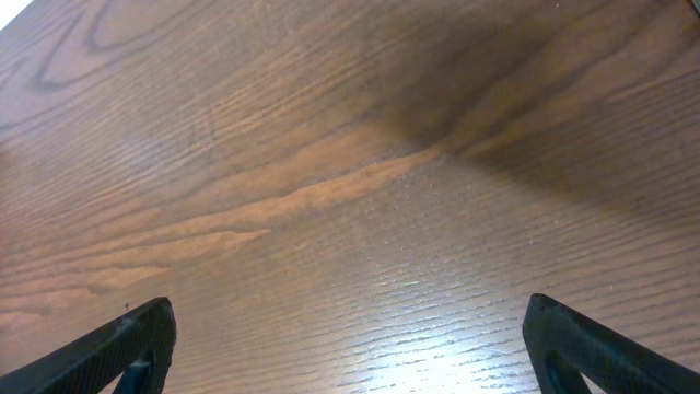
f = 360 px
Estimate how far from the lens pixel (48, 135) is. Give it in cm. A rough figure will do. 36 centimetres.
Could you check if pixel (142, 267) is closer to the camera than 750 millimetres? Yes.
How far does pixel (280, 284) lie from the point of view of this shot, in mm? 248 millimetres.
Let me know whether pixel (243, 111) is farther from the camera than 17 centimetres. Yes.
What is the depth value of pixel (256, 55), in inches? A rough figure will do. 11 inches.
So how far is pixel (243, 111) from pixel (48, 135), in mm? 250 millimetres.
